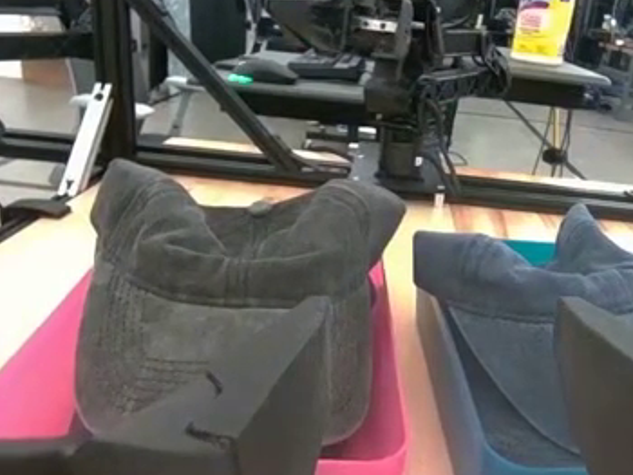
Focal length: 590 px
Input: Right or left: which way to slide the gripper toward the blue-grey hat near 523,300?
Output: Should be right.
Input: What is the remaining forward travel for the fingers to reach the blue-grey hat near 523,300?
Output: 199 millimeters.
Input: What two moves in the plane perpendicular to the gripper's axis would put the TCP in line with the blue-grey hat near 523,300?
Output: Move the gripper 61 millimeters right and 103 millimeters down.
